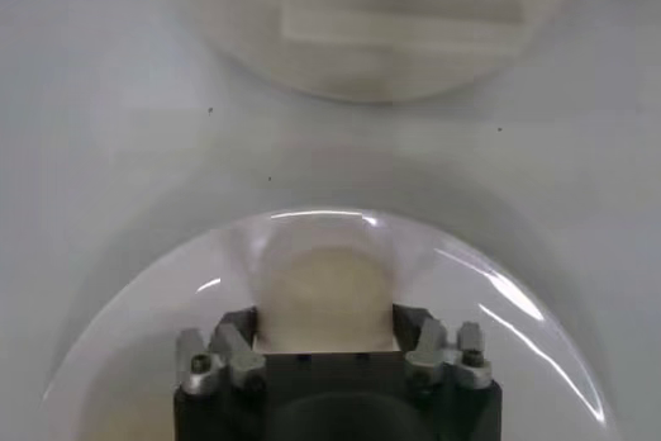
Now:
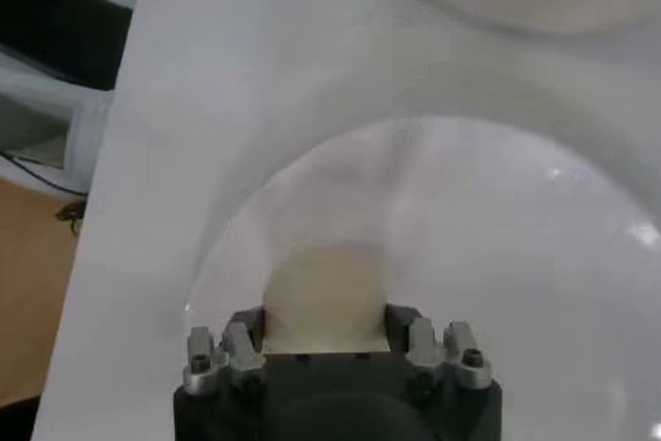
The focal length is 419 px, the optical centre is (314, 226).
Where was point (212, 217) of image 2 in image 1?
[62, 347]
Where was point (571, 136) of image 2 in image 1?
[439, 198]
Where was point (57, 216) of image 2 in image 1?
out of view
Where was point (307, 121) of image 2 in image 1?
[156, 225]
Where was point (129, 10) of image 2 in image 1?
hidden
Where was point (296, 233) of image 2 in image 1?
[150, 355]
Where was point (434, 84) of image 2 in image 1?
[288, 166]
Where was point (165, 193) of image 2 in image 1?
[6, 328]
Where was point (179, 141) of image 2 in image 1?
[18, 267]
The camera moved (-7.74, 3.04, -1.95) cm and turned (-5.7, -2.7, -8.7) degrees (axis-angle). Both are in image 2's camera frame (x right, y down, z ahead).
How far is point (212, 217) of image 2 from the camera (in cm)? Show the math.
In image 1: (62, 347)
Lens distortion: small
With the camera's turn undone = (62, 347) rotated by (5.7, 2.7, 8.7) degrees = (81, 265)
Shift in x = 81 - 212 = -131 px
Pixels from centre = 81 - 314 = -233 px
Depth = (focal length * move right - pixels from centre * move ahead) / shift = (419 * (-7.74) - (-233) * (-1.95)) / (-131) = (-3243.06 - 454.35) / (-131) = -3697.41 / (-131) = 28.2 cm
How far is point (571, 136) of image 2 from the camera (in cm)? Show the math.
In image 1: (439, 198)
Lens distortion: small
With the camera's turn undone = (439, 198) rotated by (5.7, 2.7, 8.7) degrees = (468, 176)
Shift in x = 468 - 571 = -103 px
Pixels from centre = 468 - 314 = 154 px
Depth = (focal length * move right - pixels from centre * move ahead) / shift = (419 * (-7.74) - 154 * (-1.95)) / (-103) = (-3243.06 - (-300.3)) / (-103) = -2942.76 / (-103) = 28.6 cm
